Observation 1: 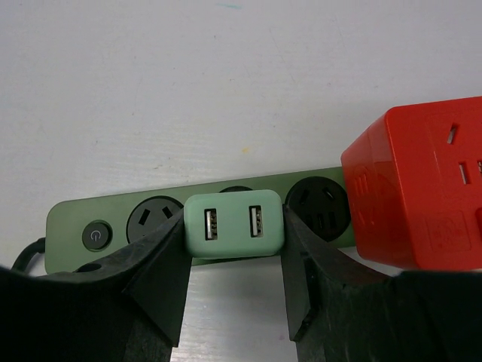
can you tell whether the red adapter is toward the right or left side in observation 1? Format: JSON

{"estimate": "right"}

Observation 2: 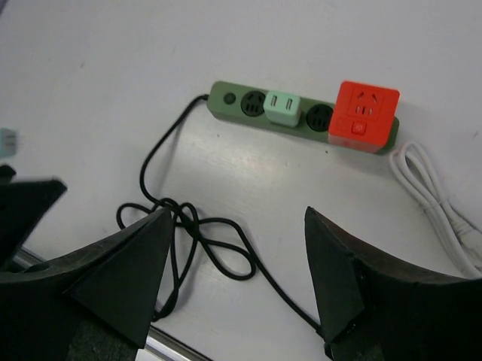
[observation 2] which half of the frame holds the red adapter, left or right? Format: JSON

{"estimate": "right"}

